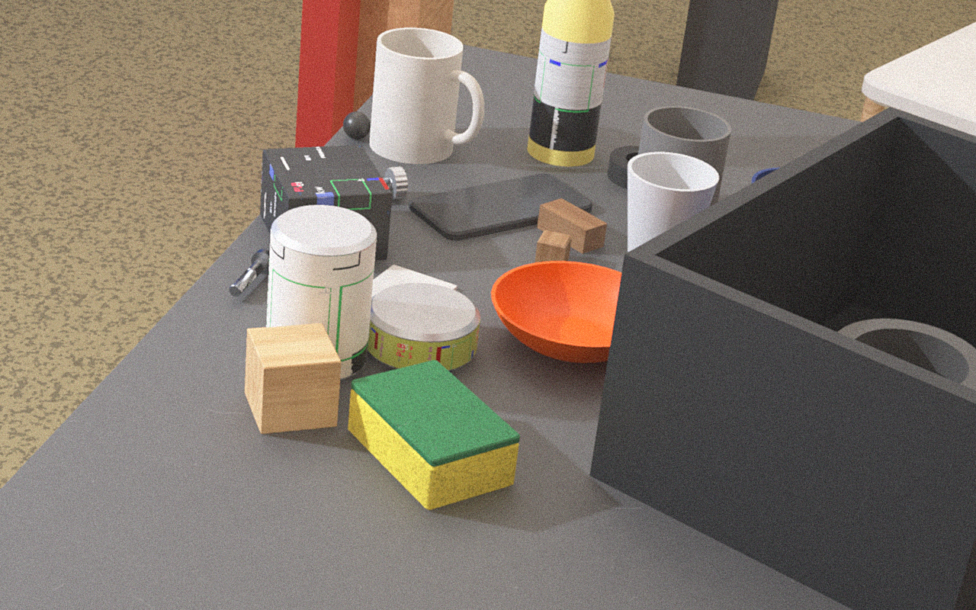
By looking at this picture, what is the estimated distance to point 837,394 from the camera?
40.48 inches

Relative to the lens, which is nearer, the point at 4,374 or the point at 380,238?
the point at 380,238

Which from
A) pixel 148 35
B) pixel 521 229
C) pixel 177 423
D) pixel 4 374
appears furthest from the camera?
pixel 148 35

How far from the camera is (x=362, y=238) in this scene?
3.957 ft

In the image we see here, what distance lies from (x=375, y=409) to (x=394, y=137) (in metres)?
0.485

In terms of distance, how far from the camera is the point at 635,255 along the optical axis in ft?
3.584

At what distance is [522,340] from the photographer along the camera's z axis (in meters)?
1.284

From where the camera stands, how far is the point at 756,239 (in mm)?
1216

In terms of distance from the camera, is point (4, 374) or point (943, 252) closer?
point (943, 252)

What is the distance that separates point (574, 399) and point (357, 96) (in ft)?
5.488

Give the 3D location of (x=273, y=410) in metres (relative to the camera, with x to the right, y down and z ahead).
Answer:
(-0.145, 0.071, 1.170)

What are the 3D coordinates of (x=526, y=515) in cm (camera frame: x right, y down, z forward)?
(2.5, 13.7, 112.6)

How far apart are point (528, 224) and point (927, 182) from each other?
13.46 inches

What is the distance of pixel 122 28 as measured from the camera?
353.8 cm

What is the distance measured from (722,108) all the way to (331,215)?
673 millimetres

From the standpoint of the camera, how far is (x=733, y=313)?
1055 millimetres

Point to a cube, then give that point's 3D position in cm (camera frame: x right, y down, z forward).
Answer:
(553, 247), at (5.4, -4.7, 142.2)

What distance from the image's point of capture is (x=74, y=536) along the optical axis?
3.474 feet
